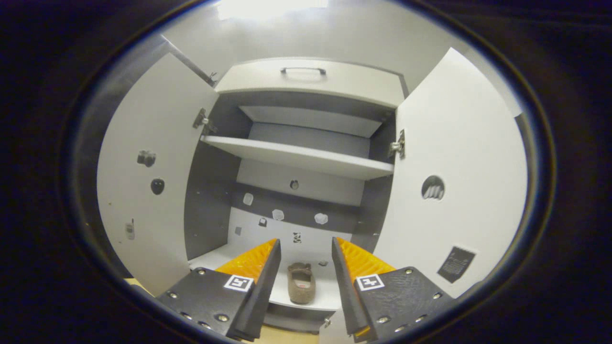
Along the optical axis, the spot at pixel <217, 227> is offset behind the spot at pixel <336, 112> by 10.8 centimetres.
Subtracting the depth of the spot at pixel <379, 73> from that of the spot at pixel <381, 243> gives -6.6 centimetres.
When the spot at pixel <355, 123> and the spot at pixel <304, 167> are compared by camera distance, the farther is the spot at pixel <304, 167>.
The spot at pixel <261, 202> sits 56.3 centimetres from the camera.
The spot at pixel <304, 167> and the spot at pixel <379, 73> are 42.7 centimetres apart.
